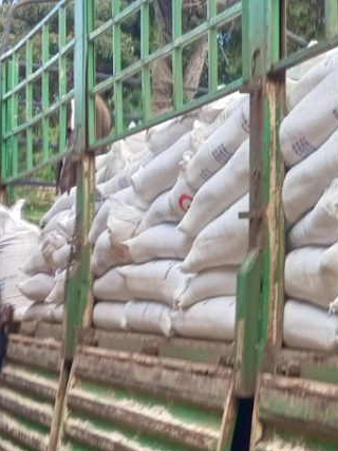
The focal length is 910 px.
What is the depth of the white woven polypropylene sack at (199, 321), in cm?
294.1
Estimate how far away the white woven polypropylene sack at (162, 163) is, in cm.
347.7
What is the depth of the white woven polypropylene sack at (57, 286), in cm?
444.9
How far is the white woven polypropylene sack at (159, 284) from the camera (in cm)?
338.1
